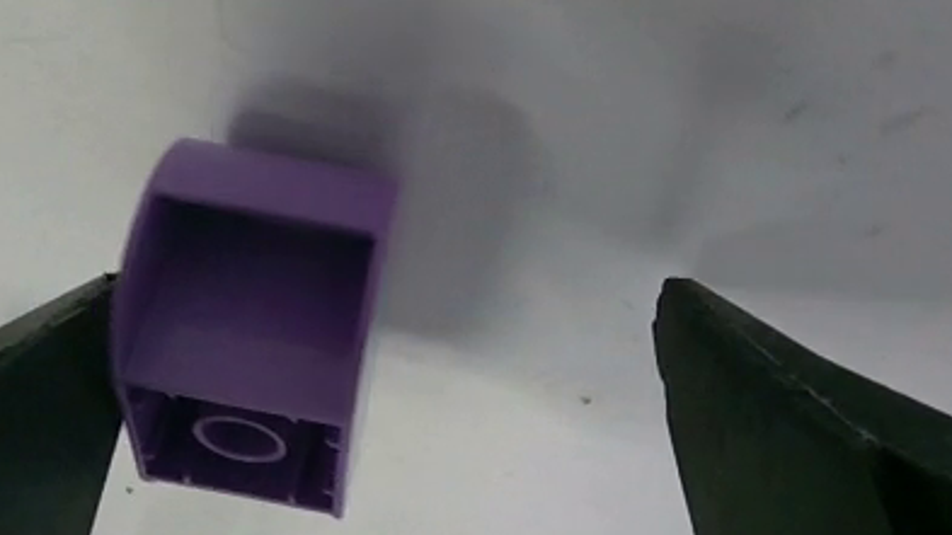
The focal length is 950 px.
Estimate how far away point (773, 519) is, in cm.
9.7
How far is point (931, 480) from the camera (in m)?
0.069
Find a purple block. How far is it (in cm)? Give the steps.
Location: (250, 330)
Edges: (112, 300), (367, 344)
Size in the image = √((367 − 112)² + (344 − 300)²) = 259 px
Actual size ≈ 3.3 cm
Distance from the camera = focal length × actual size / size in the image = 950 × 3.3 / 259 = 12.1 cm
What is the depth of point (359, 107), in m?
0.137
